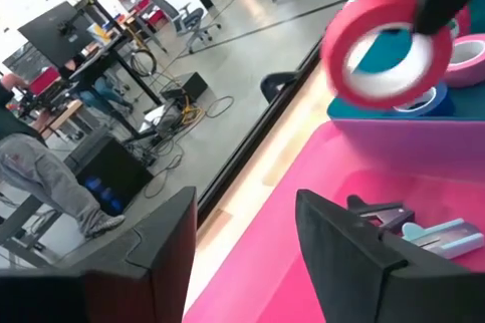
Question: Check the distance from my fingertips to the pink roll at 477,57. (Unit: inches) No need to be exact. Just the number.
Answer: 14

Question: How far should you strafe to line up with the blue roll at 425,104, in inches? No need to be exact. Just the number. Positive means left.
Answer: -8

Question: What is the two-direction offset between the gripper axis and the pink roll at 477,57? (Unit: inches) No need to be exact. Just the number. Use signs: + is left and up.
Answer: (-10, 1)

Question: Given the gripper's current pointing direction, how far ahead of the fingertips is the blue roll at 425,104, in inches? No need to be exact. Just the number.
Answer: 9

